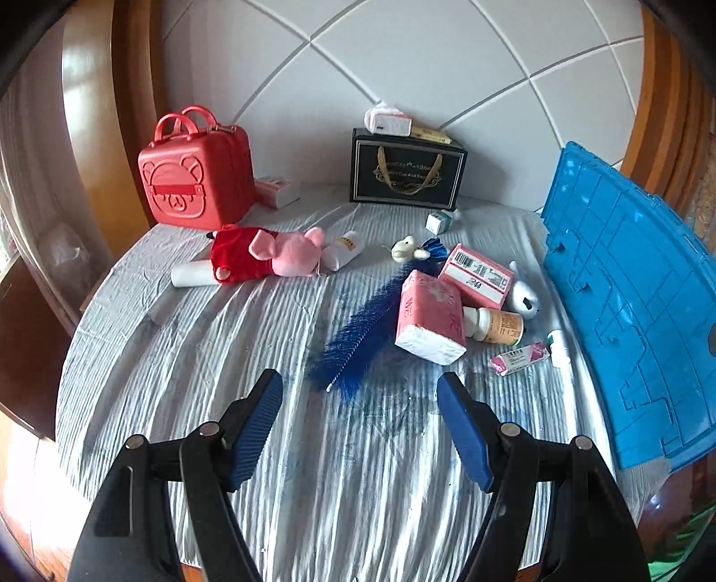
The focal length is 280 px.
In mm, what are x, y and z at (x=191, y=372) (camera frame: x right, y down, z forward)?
(-239, 100, 336)

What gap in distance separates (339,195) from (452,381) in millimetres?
678

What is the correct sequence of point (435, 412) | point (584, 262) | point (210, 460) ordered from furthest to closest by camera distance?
point (584, 262) > point (435, 412) > point (210, 460)

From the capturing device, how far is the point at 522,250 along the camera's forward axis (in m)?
0.583

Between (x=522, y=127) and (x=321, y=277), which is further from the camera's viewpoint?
(x=522, y=127)

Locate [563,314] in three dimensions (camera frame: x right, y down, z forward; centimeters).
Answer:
(40.9, 2.4, 43.4)

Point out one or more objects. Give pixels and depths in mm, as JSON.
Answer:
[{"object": "pill bottle", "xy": [497, 327], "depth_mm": 363}, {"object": "red bear case", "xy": [197, 179], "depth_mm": 444}, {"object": "pink pig plush", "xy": [269, 253], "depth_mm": 413}, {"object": "black gift bag", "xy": [407, 170], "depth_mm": 599}, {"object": "white plush", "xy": [526, 296], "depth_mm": 395}, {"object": "pink tissue pack", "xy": [430, 314], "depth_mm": 339}]

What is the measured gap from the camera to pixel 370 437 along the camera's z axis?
29.8 centimetres

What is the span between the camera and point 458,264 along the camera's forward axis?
0.429 m

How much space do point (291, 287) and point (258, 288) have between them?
0.188ft

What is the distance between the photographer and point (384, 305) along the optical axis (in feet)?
1.305

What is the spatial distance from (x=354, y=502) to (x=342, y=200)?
2.134ft

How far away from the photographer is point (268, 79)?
1.717 feet

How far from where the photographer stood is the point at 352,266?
50.2cm

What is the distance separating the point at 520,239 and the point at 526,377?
16.71 inches

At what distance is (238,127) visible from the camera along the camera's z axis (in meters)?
0.453

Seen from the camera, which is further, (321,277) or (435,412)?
(321,277)

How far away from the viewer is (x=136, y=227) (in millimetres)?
686
